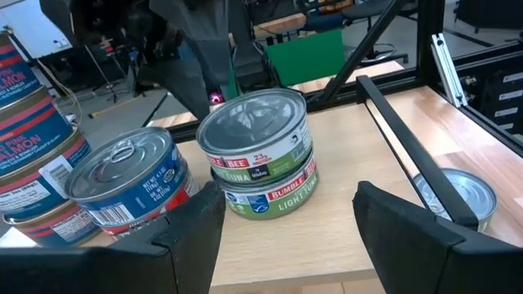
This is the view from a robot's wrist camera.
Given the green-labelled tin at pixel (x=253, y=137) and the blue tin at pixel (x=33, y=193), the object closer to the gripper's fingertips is the green-labelled tin.
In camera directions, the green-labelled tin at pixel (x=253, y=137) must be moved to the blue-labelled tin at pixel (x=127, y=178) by 8.7 cm to the left, 2.8 cm down and 0.4 cm forward.
